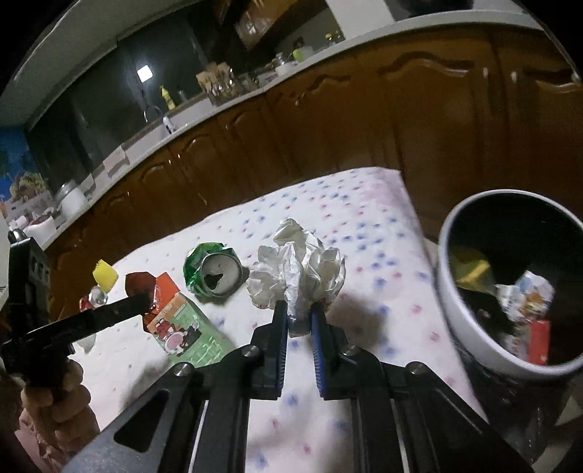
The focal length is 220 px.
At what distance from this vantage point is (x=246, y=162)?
4.512 ft

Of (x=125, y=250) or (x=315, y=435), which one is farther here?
(x=125, y=250)

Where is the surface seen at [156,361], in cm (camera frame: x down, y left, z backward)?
(13.7, 17.1, -21.1)

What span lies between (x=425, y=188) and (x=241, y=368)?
0.768 metres

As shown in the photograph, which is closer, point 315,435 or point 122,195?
point 315,435

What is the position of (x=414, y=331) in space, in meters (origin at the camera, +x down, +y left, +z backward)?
(0.058, -0.085, -0.137)

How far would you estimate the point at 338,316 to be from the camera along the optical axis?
7.04 inches

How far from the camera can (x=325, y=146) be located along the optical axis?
1.041 metres

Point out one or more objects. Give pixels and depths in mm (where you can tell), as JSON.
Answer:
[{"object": "crumpled white paper ball", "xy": [299, 262], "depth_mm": 116}, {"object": "yellow cap", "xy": [102, 284]}, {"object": "white trash bin", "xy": [473, 327], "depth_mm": 99}]

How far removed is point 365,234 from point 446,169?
0.502 meters

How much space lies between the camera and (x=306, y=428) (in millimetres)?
117

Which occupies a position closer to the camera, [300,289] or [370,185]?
[300,289]

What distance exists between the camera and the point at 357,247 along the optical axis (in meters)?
0.226

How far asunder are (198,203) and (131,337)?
1.246m

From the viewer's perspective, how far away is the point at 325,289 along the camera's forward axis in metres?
0.116

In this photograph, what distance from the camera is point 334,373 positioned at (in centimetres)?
6.9

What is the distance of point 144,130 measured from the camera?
134.9 centimetres

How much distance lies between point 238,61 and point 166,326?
2.233 m
